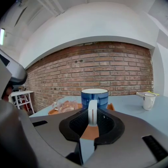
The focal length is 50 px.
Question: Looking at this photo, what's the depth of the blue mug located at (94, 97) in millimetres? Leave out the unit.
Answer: 110

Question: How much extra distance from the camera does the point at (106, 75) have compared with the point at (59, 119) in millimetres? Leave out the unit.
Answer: 445

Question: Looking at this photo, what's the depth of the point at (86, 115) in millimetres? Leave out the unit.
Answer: 91

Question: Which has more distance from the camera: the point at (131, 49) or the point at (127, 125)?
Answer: point at (131, 49)

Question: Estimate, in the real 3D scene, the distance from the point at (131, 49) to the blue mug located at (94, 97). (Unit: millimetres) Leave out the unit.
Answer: 778

